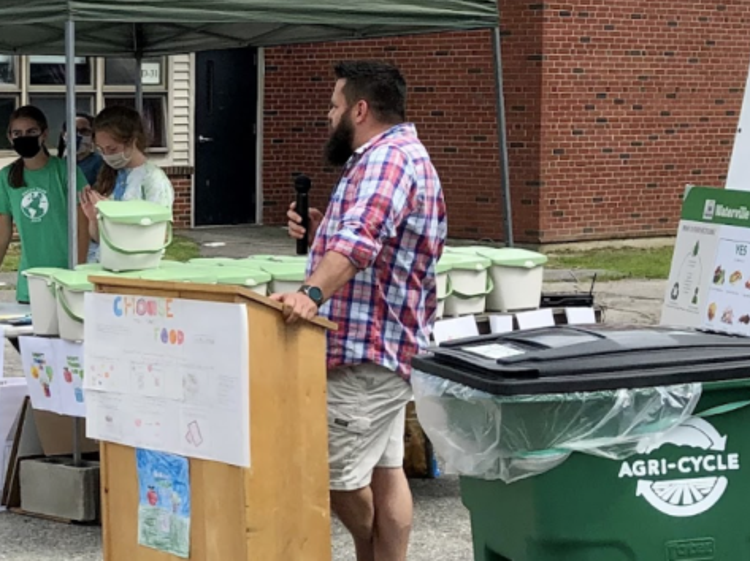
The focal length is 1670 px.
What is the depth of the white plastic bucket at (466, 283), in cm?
768.0
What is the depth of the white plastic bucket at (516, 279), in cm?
783.6
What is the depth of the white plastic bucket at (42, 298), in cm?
709.0
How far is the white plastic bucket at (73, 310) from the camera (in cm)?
686.3
